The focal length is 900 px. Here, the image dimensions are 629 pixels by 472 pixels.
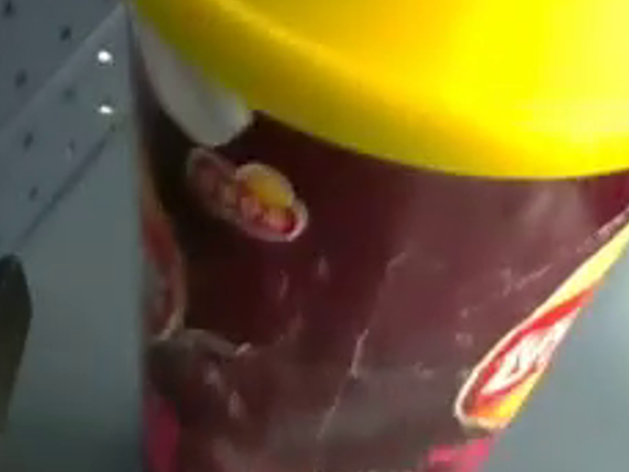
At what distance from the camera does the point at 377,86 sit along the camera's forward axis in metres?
0.073

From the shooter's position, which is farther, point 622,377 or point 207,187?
point 622,377

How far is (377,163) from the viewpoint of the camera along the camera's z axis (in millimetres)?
79

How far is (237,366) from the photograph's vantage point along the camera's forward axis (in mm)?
111

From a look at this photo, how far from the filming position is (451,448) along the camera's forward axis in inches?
4.88

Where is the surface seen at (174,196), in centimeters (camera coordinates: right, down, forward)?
(-1.5, -0.4, 9.8)

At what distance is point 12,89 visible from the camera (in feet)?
0.878

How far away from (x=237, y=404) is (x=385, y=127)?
5.5 cm

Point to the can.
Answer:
(369,374)

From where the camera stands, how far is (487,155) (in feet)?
0.248

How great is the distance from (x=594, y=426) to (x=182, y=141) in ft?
0.767

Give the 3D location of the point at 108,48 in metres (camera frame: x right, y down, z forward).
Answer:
(-0.070, -0.063, 0.316)

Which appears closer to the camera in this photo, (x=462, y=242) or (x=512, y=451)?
(x=462, y=242)

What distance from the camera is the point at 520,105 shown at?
7.3cm

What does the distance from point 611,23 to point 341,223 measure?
2.9cm

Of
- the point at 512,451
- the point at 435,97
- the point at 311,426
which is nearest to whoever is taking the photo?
the point at 435,97

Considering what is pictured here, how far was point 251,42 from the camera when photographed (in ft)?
0.247

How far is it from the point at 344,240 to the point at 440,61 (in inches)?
0.82
